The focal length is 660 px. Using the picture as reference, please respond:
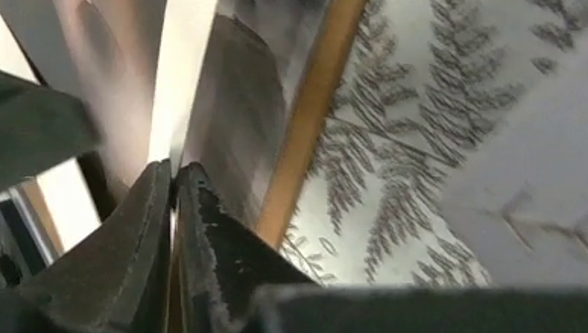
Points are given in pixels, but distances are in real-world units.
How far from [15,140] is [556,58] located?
12.4 cm

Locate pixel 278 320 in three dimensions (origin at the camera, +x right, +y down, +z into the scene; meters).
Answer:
(-0.001, 0.007, 0.034)

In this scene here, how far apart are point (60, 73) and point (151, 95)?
81 millimetres

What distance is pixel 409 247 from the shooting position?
142 millimetres

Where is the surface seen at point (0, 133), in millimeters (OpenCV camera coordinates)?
(-76, -8, 161)

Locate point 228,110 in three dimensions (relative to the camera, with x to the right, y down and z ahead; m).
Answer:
(-0.018, -0.015, 0.174)

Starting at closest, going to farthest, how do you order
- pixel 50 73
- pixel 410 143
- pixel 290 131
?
1. pixel 410 143
2. pixel 290 131
3. pixel 50 73

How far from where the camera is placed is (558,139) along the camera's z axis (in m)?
0.082

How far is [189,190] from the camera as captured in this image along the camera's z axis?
122 millimetres

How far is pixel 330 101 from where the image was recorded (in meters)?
0.148

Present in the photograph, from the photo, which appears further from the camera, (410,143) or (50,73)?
(50,73)

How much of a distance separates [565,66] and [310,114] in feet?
0.252

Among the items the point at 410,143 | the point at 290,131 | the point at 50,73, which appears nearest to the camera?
the point at 410,143

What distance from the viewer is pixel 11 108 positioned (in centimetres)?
15.9

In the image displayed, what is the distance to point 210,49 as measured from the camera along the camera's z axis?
0.173 m

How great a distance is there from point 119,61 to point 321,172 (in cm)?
9.8

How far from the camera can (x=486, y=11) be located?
0.114 meters

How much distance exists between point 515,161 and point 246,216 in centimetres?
9.9

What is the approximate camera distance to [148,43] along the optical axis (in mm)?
200

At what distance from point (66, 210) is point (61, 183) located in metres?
0.013

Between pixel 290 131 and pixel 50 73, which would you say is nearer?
pixel 290 131

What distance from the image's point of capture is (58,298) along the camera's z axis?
0.073 m
